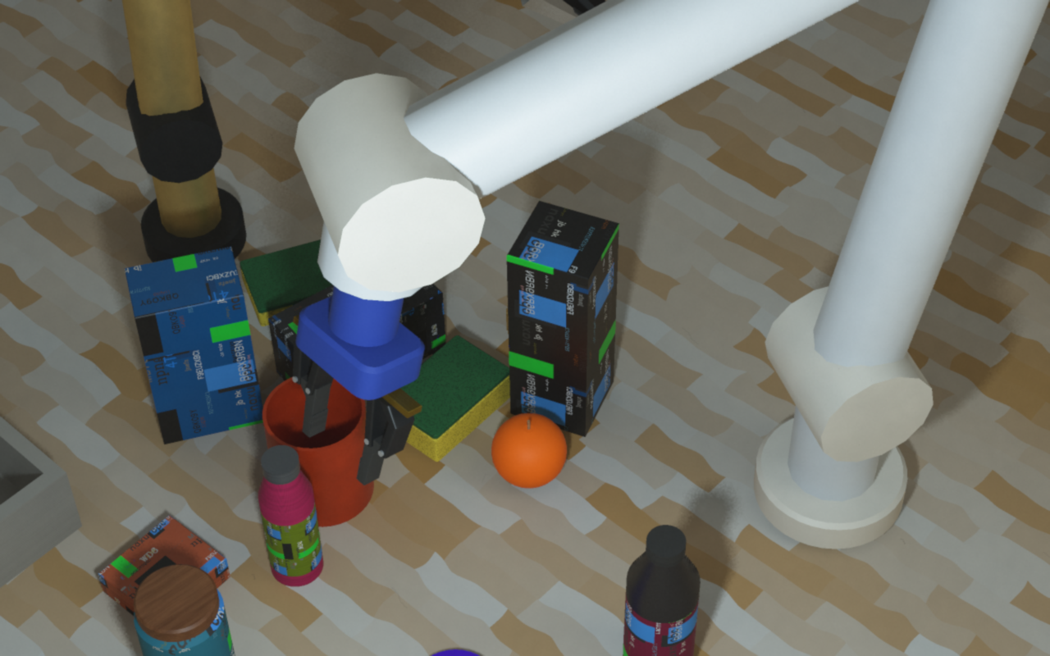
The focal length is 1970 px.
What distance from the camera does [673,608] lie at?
1.495 m

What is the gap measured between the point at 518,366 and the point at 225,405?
263mm

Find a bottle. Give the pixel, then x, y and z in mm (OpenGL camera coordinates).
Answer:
(661,598), at (104, -205, -1491)

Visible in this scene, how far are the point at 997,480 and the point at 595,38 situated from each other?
2.224 ft

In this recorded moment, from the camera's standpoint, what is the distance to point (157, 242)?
1882mm

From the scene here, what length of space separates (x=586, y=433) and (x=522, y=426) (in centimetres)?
8.8

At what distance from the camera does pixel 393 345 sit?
1.368 metres

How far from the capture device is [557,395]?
5.685ft

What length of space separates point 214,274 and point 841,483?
557 millimetres

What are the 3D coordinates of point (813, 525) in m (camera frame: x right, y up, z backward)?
(0.242, -0.166, -1.653)

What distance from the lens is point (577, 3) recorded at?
6.061 ft

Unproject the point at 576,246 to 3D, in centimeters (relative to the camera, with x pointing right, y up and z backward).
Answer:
(4.3, 6.8, -163.3)

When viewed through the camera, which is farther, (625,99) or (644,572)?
(644,572)

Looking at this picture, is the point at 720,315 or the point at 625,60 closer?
the point at 625,60

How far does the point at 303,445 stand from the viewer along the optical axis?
5.703 ft

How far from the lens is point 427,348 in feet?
5.965

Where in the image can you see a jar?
[181, 614]

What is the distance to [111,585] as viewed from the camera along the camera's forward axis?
5.339 ft

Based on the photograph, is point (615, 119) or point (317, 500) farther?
point (317, 500)
